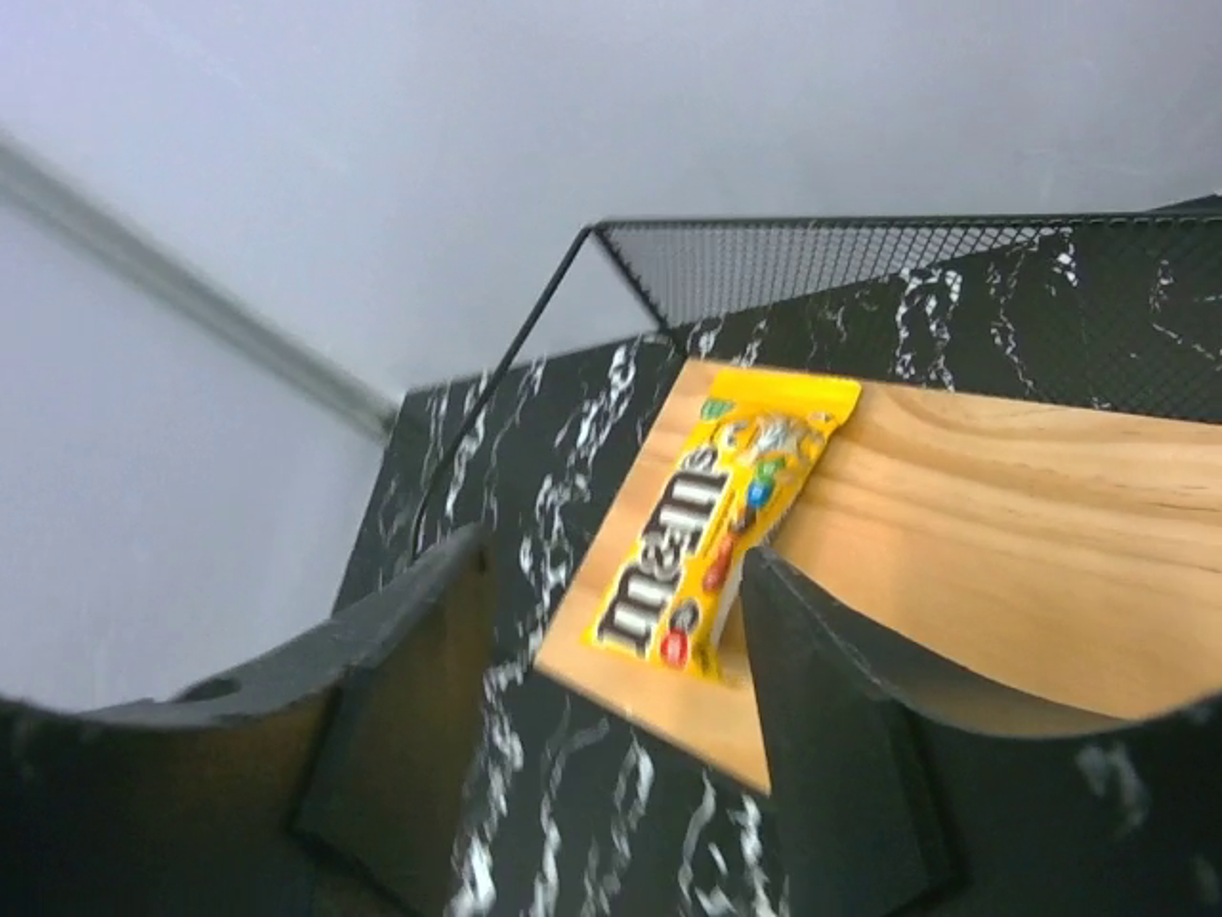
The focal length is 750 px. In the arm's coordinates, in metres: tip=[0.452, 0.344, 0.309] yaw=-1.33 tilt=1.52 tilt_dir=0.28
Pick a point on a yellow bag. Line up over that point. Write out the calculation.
Yellow bag: pixel (760, 434)
Spot straight below the gripper: (941, 818)
Offset right in the picture ≈ 0.001 m
Offset up in the picture ≈ 0.102 m
Picture right, in the arm's axes = (cos(yaw), sin(yaw)) = (cos(-1.33), sin(-1.33)) = (0.238, -0.971)
Picture up, in the arm's axes = (-sin(yaw), cos(yaw)) = (0.971, 0.238)
Move = offset right · picture right + offset up · picture up = 0.001 · (0.238, -0.971) + 0.102 · (0.971, 0.238) = (0.099, 0.023) m
Target = tip + move = (0.452, 0.344) + (0.099, 0.023) = (0.551, 0.367) m
Distance to move = √(0.099² + 0.023²) = 0.102 m
Lined up before the move (within 0.02 m)? 0.102 ≥ 0.02, so no
